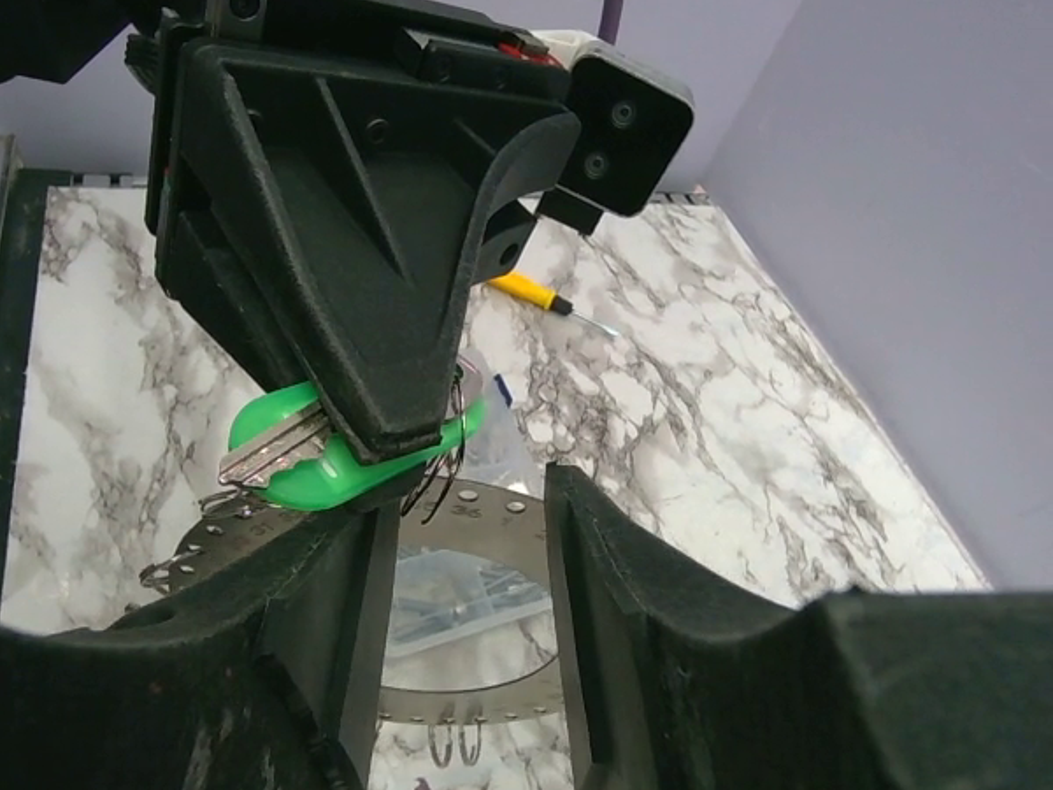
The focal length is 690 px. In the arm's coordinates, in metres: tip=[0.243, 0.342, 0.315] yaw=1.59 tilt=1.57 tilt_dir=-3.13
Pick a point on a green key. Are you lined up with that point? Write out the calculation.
Green key: pixel (308, 462)
Going straight down, the gripper lands at: (333, 776)
Offset right in the image: about -0.032 m
Offset up in the image: about -0.022 m, ignoring height (the point only appears above the landing spot because of the viewpoint)
Image right, in the arm's axes = (cos(yaw), sin(yaw)) = (cos(1.59), sin(1.59)) = (-0.019, 1.000)
Image up, in the arm's axes = (-sin(yaw), cos(yaw)) = (-1.000, -0.019)
Move = offset right * image right + offset up * image up = -0.032 * (-0.019, 1.000) + (-0.022) * (-1.000, -0.019) = (0.023, -0.032) m
Goal = tip + move = (0.243, 0.342) + (0.023, -0.032) = (0.266, 0.310) m
Length of the move = sqrt(0.023^2 + (-0.032)^2) = 0.039 m
Lined up (within 0.02 m)? 0.039 >= 0.02, so no
